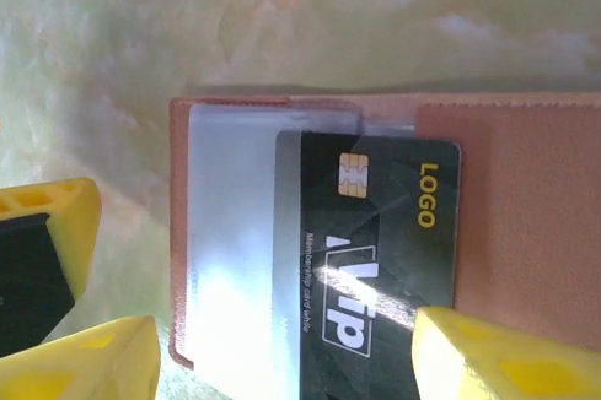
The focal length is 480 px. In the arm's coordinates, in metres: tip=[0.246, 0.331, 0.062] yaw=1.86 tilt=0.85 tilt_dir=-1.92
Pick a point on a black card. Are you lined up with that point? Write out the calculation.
Black card: pixel (371, 257)
Spot straight below the gripper: (388, 290)
Gap right in the image: about -0.004 m
Gap up in the image: about 0.007 m
Image right, in the arm's axes = (cos(yaw), sin(yaw)) = (cos(1.86), sin(1.86)) = (-0.285, 0.958)
Image up, in the arm's axes = (-sin(yaw), cos(yaw)) = (-0.958, -0.285)
Move = gap right * image right + gap up * image up = -0.004 * (-0.285, 0.958) + 0.007 * (-0.958, -0.285) = (-0.006, -0.006) m
Goal = tip + move = (0.246, 0.331) + (-0.006, -0.006) = (0.240, 0.325) m
Length of the move = sqrt((-0.006)^2 + (-0.006)^2) = 0.008 m
Lined up (within 0.02 m)? 0.008 < 0.02, so yes
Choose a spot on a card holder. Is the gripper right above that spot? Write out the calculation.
Card holder: pixel (556, 220)
Spot straight below the gripper: (388, 290)
Gap right in the image: about 0.038 m
Gap up in the image: about 0.020 m
Image right, in the arm's axes = (cos(yaw), sin(yaw)) = (cos(1.86), sin(1.86)) = (-0.285, 0.958)
Image up, in the arm's axes = (-sin(yaw), cos(yaw)) = (-0.958, -0.285)
Move = gap right * image right + gap up * image up = 0.038 * (-0.285, 0.958) + 0.020 * (-0.958, -0.285) = (-0.030, 0.031) m
Goal = tip + move = (0.246, 0.331) + (-0.030, 0.031) = (0.216, 0.362) m
Length of the move = sqrt((-0.030)^2 + 0.031^2) = 0.043 m
Lined up (within 0.02 m)? 0.043 >= 0.02, so no
